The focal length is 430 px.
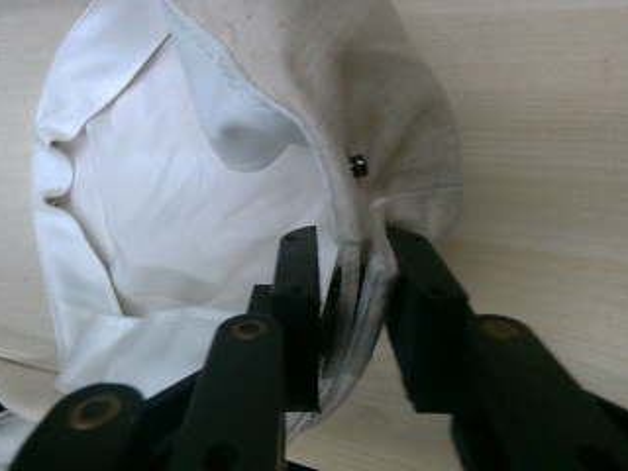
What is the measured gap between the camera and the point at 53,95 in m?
0.210

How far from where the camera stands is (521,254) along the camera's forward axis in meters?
0.156

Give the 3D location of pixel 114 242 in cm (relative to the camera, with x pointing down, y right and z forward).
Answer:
(0.3, -9.9, 21.1)

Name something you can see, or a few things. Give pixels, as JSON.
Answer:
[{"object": "small dark metal stud", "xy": [356, 167]}]

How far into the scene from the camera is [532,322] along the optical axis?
0.157 meters

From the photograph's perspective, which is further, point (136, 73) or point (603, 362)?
point (136, 73)

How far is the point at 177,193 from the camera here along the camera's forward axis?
0.644 feet

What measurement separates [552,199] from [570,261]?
2.3cm

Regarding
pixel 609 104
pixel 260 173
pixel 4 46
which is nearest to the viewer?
pixel 609 104

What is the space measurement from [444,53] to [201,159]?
110 mm

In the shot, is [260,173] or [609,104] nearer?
[609,104]

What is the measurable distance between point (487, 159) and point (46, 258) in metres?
0.218

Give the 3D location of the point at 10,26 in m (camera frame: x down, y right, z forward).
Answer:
(-0.114, -0.165, 0.230)

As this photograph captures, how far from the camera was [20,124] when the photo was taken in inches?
9.26

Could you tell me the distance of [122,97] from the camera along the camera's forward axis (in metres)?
0.205

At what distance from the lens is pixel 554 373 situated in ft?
0.198

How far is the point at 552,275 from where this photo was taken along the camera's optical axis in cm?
15.3

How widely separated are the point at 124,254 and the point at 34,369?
3.61 inches
